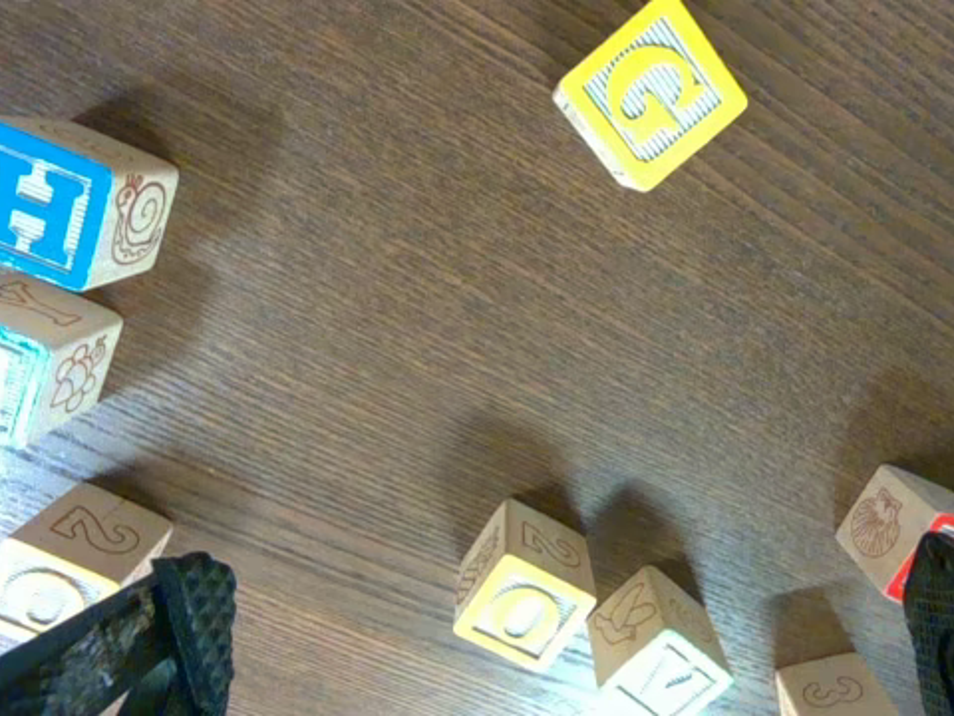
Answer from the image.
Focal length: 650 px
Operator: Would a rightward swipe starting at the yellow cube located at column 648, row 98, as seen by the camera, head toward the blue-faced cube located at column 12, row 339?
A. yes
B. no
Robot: B
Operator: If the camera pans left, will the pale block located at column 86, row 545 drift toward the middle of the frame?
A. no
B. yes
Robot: B
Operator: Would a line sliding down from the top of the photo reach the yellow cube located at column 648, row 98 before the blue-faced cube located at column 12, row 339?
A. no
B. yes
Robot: B
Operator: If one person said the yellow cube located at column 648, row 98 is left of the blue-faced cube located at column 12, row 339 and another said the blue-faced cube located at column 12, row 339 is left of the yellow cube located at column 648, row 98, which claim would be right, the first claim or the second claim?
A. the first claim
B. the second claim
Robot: B
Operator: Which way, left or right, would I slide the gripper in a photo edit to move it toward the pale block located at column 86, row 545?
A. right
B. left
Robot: B
